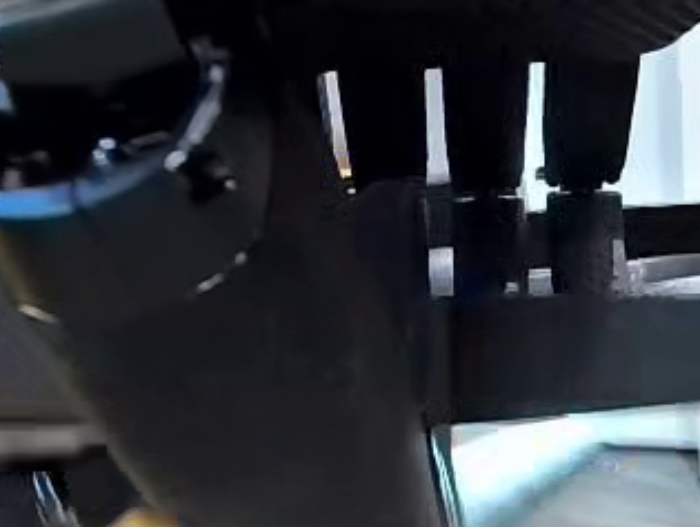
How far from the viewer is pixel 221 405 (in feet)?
0.225

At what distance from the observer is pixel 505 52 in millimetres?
66

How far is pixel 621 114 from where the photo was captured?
86 mm

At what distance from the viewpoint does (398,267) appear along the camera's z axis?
0.257 ft

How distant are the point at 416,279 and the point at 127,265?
0.111 ft

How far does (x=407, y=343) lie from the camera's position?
75 millimetres

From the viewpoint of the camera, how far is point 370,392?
7.2 cm

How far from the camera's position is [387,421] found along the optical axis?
7.4 cm

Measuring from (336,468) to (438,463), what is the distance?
18 millimetres

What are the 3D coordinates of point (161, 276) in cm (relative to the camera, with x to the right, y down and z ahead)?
(-1.6, 0.1, 6.1)

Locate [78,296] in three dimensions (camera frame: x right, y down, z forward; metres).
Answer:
(-0.023, 0.003, 0.061)

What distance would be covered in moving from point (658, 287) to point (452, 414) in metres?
0.035

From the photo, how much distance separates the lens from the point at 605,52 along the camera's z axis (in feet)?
0.218

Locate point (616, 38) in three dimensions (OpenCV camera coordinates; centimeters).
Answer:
(2.6, -2.2, 6.5)

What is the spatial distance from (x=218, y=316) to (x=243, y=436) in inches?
0.58

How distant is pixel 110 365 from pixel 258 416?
1.5 cm

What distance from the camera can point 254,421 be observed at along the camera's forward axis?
70 mm

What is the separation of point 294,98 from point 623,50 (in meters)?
0.033
